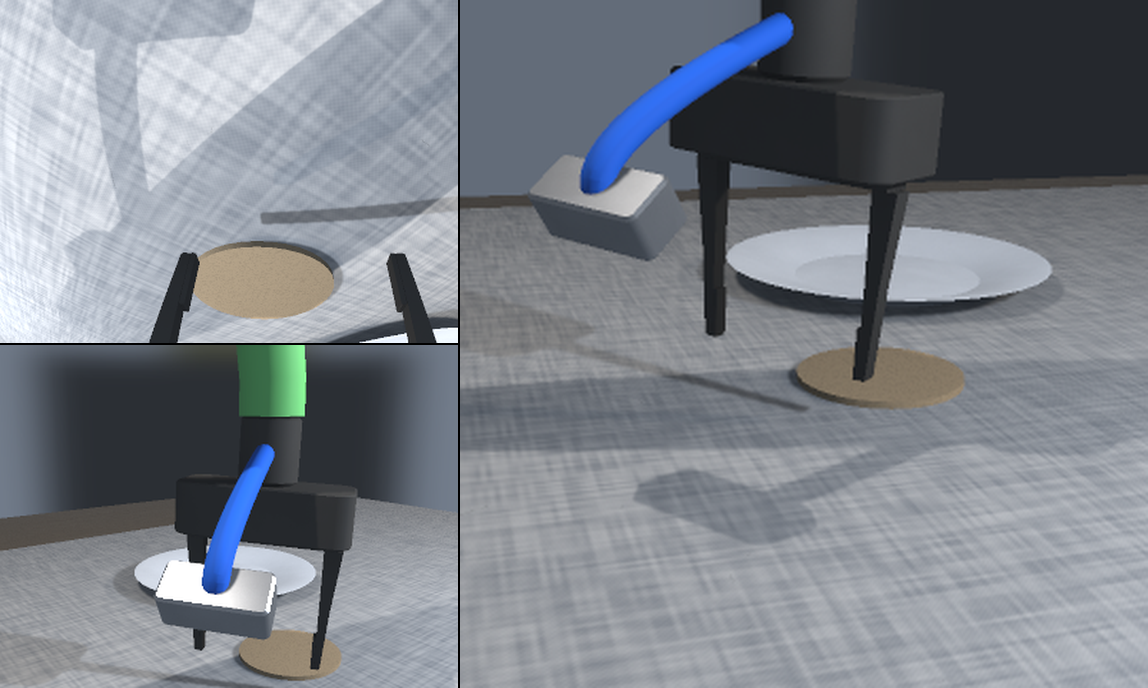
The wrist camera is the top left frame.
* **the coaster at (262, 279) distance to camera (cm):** 18.8
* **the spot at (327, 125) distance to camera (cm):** 12.1
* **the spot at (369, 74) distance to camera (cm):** 10.5
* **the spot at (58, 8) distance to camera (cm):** 10.3
